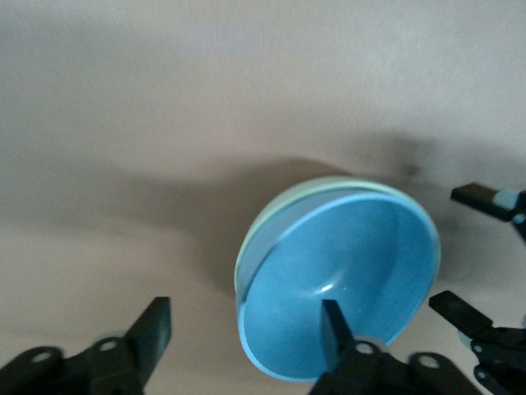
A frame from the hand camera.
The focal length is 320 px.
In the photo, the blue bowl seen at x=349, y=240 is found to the right of the gripper.
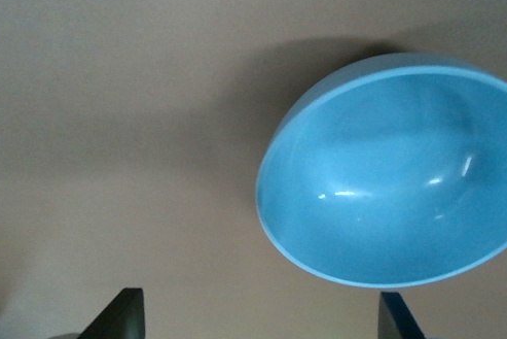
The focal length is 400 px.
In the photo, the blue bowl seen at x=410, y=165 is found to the right of the gripper.
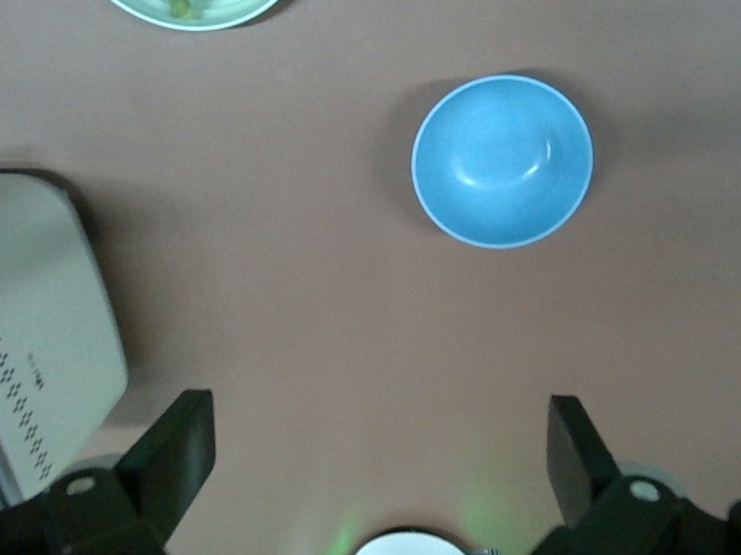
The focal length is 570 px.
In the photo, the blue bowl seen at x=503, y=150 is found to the right of the gripper.
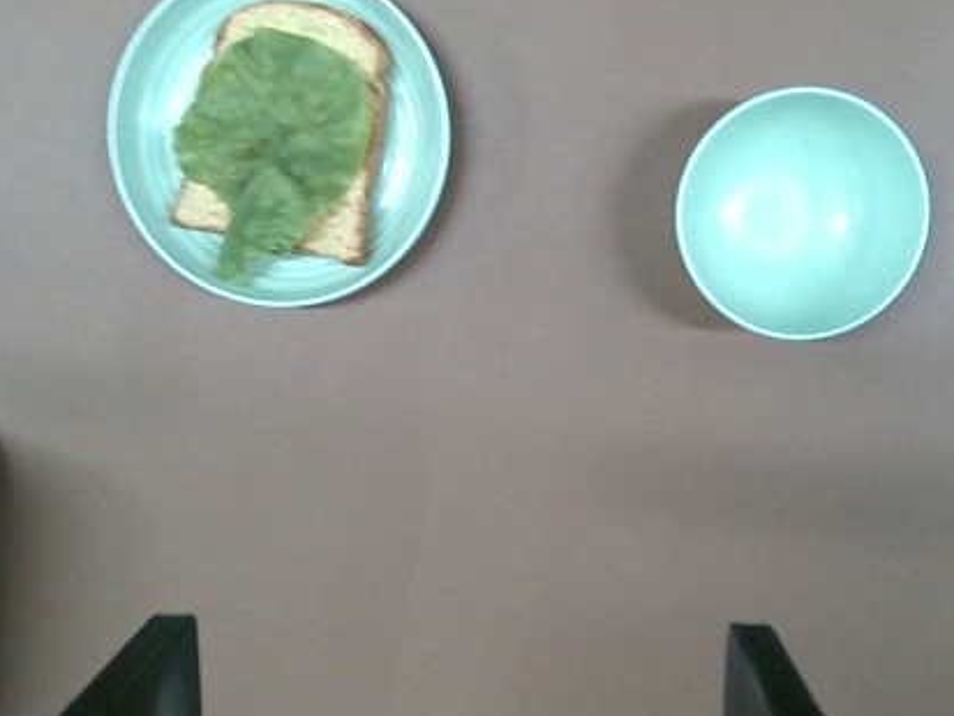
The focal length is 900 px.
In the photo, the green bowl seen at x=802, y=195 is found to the right of the gripper.
